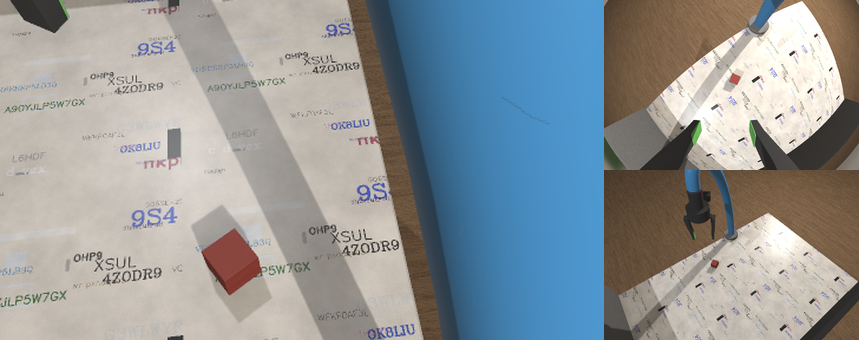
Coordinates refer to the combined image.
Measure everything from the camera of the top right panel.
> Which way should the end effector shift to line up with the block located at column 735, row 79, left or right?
right
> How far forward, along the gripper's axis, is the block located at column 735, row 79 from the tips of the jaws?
roughly 26.3 cm
